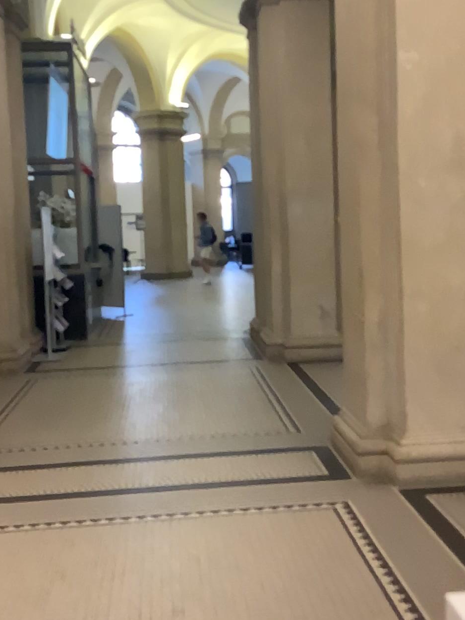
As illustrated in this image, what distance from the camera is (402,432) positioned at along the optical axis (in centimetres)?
465

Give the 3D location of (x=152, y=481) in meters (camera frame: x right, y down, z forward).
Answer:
(-0.47, 1.02, 4.73)

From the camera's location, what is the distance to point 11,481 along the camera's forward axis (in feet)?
15.5

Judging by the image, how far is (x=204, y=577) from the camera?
3.52 m

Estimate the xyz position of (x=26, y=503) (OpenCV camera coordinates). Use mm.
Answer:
(-1152, 1079, 4453)

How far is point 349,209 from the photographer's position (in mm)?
4817

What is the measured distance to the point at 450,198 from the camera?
14.8 feet

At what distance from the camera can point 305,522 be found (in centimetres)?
411

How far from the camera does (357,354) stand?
497cm

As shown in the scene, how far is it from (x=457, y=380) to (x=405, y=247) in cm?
86

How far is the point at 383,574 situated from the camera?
3.49 m

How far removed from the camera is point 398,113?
14.5ft

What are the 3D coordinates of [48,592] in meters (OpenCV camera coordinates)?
(-0.78, 1.20, 3.41)
